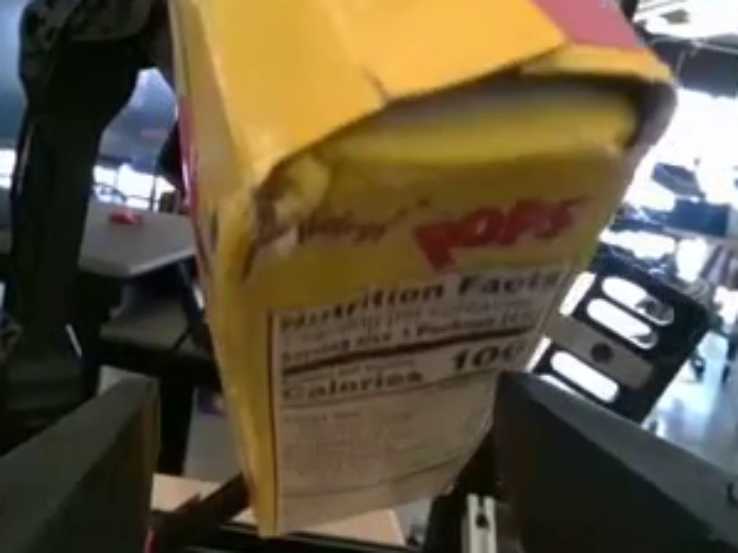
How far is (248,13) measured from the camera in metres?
0.100

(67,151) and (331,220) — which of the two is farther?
(67,151)

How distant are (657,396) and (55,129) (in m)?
0.432

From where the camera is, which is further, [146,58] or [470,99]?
[146,58]

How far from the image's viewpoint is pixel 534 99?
0.101 meters

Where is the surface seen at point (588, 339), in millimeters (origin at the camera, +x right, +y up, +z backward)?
(68, -20, -265)

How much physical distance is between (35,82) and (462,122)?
489 mm

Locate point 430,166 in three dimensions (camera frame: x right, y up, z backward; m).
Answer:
(0.007, 0.013, -0.099)

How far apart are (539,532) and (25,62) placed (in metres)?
0.519

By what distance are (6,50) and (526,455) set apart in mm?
1044

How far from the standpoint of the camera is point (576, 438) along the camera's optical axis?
89 millimetres

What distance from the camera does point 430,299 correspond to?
0.119 meters

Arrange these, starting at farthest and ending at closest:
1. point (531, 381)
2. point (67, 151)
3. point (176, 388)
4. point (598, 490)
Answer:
1. point (176, 388)
2. point (67, 151)
3. point (531, 381)
4. point (598, 490)

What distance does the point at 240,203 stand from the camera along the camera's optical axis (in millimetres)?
98

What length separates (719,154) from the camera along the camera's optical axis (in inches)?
201.52

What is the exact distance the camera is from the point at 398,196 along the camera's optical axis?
102 mm

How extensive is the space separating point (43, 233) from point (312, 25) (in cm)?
51.0

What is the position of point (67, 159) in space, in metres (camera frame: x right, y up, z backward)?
(-0.215, 0.084, -0.544)

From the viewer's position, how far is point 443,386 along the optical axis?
135 millimetres

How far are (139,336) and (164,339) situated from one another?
0.033 m

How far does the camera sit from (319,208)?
0.101 metres

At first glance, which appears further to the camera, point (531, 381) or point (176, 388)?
point (176, 388)

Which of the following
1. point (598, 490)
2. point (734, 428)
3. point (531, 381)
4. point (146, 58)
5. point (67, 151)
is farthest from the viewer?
point (734, 428)
